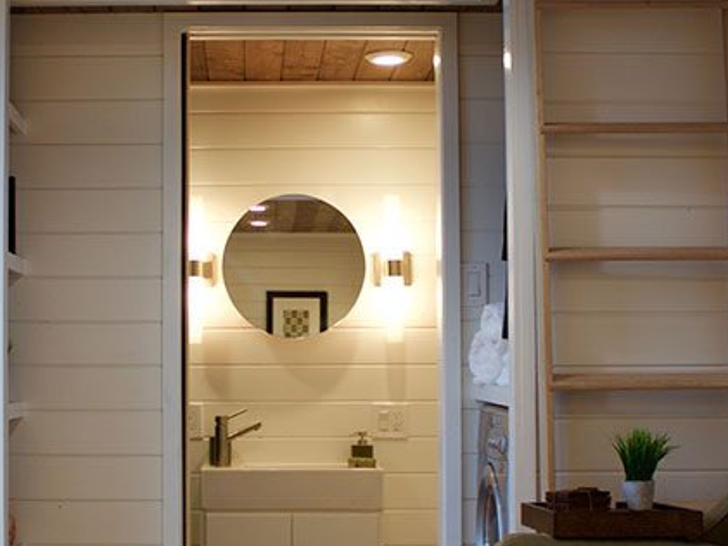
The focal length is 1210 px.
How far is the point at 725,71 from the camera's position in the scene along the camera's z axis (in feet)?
11.4

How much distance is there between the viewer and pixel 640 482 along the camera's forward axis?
295 centimetres

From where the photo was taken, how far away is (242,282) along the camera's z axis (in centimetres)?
499

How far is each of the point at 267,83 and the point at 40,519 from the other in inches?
83.3

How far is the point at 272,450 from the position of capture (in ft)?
16.3

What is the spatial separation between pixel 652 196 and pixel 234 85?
212cm

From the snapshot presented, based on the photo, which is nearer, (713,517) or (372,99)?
(713,517)

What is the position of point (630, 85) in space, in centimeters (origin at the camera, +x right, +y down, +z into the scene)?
(73, -52, 350)

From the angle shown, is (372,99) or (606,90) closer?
(606,90)

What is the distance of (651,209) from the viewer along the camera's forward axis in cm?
346

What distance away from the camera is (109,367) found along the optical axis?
3.78 meters

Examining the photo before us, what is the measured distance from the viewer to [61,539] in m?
3.72

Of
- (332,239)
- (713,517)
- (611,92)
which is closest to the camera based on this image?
(713,517)

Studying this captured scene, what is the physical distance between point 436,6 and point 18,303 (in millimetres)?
1620

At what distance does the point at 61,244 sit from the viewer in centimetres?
381

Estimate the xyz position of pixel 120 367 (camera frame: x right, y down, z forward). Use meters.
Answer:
(-0.77, 0.30, 3.78)

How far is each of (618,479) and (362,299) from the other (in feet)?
5.89

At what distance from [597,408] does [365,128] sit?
78.6 inches

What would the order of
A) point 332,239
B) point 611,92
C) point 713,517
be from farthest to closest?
point 332,239 > point 611,92 > point 713,517

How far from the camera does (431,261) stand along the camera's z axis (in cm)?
504

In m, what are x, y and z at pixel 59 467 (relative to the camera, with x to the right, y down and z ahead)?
(-0.96, 0.62, 3.75)

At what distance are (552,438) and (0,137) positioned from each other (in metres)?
1.74

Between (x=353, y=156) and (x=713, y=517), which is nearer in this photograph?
(x=713, y=517)
